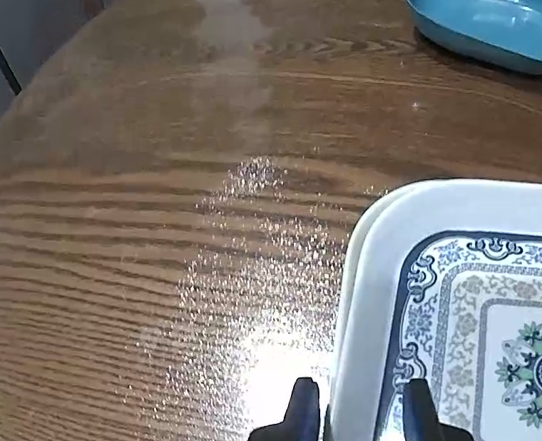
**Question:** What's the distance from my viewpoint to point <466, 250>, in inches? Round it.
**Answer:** 6 in

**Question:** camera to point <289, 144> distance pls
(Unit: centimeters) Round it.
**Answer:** 22 cm

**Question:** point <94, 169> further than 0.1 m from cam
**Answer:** Yep

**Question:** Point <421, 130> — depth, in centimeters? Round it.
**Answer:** 22 cm

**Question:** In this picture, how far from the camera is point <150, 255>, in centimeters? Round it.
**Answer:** 20 cm

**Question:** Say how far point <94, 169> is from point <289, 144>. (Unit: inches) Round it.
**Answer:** 5 in

